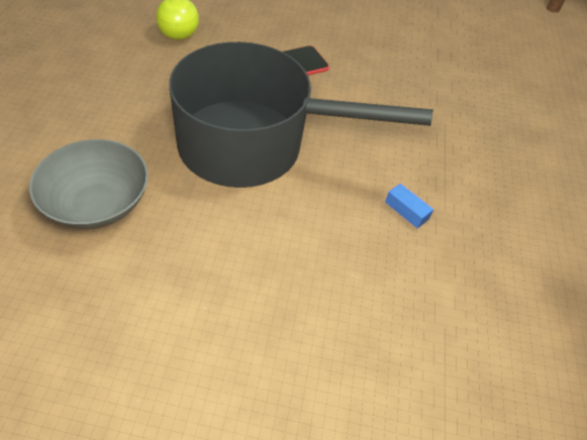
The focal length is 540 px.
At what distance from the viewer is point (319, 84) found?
3.117ft

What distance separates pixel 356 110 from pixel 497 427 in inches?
16.36

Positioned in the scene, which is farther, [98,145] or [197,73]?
[197,73]

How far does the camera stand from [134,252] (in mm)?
695

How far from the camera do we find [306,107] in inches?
29.17

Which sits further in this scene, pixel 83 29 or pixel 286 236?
pixel 83 29

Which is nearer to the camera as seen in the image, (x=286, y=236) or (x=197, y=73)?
(x=286, y=236)

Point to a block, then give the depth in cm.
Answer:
(408, 206), 75.8 cm

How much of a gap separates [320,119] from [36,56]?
1.695 feet

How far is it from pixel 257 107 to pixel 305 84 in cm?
13.3

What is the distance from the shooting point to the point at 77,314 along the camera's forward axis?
63.4cm

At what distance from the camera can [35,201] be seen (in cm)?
67.0

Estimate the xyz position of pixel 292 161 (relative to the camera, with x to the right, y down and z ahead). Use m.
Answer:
(-0.002, -0.088, 0.808)

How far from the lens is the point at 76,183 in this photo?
0.747 m

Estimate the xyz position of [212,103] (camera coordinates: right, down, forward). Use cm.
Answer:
(-13.4, -19.4, 88.2)

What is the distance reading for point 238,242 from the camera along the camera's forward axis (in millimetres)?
722

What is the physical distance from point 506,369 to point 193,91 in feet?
1.917

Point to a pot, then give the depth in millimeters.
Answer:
[253,102], 896 millimeters

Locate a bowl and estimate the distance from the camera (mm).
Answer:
(89, 183), 753 mm

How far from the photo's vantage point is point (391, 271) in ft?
2.357
